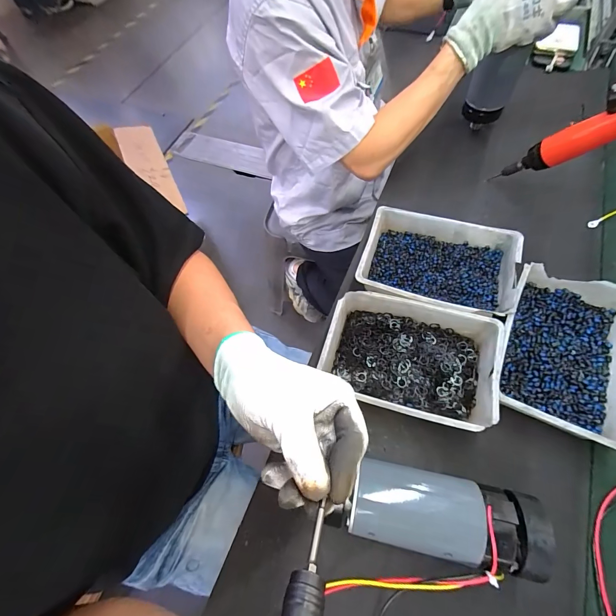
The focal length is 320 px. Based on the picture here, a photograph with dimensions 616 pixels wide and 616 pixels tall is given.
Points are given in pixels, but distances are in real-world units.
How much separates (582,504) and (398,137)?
0.53 metres

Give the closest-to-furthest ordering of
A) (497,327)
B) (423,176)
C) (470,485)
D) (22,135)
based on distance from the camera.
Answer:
(22,135)
(470,485)
(497,327)
(423,176)

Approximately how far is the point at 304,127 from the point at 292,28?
118 mm

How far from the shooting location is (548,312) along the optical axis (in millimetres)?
437

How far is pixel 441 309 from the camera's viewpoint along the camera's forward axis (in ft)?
1.34

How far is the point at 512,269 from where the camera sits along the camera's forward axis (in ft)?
1.42

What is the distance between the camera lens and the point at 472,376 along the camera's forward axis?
1.315 ft

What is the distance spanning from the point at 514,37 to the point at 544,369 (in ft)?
1.46

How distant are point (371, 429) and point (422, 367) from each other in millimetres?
102

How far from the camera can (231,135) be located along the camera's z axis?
2323 mm

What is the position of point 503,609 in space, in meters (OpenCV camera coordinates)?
(0.200, 0.309, 0.323)

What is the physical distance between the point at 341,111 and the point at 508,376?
43.3 centimetres

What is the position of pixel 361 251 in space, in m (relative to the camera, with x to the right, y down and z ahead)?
(0.077, -0.082, 0.457)

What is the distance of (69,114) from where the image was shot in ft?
0.83

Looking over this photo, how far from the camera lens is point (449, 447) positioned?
37.8 centimetres

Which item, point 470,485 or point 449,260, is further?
point 449,260

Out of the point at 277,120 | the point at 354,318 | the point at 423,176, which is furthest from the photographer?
the point at 423,176

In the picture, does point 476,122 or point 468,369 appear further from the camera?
point 476,122

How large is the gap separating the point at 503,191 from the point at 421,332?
1.088 feet

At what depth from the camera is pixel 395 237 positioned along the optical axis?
50.2 centimetres

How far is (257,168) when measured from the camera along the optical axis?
173.8cm

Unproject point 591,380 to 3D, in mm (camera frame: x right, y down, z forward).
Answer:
(347, 88, 385)

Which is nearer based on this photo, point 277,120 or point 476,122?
point 277,120
